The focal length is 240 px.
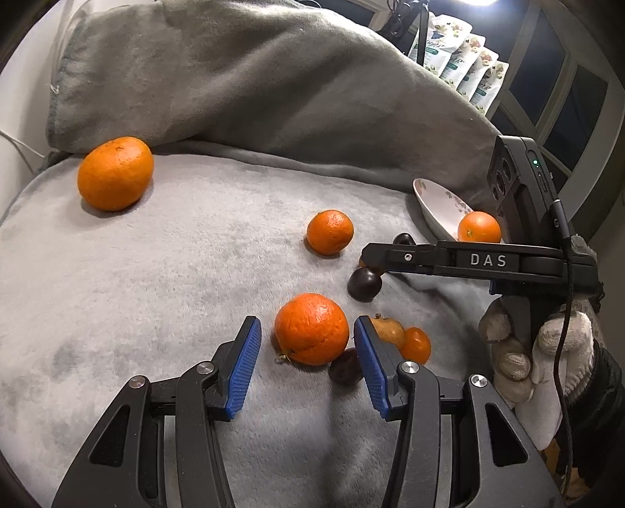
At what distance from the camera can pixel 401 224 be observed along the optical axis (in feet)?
0.907

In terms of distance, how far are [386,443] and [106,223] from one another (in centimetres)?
24.9

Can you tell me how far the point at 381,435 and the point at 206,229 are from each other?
0.186 m

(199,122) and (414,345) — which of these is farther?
(199,122)

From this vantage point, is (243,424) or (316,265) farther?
(316,265)

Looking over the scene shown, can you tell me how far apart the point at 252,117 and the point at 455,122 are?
0.292m

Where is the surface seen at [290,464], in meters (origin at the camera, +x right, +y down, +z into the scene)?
(-0.009, 0.100, 0.086)

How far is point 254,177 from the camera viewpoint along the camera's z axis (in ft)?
0.782

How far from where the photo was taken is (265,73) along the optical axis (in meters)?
0.183

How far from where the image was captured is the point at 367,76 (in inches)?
8.36

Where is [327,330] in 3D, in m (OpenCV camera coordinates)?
(0.009, 0.034, 0.112)

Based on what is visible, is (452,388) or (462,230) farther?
(462,230)

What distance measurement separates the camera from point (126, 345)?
9.7 cm

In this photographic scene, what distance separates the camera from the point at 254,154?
264 mm

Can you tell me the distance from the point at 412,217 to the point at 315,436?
0.931 ft

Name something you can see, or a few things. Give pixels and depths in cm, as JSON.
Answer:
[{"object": "grey blanket", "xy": [163, 273], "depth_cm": 13.6}, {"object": "small mandarin", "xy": [417, 345], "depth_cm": 14.3}, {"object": "dark plum", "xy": [345, 367], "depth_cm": 12.2}, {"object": "folded blanket", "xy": [253, 86], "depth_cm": 19.1}, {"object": "big orange", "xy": [115, 173], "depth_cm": 12.7}, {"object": "brown fruit", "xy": [389, 331], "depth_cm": 13.8}]

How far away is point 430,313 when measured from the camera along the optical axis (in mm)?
189

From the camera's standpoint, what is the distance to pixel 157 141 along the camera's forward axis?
0.205 m
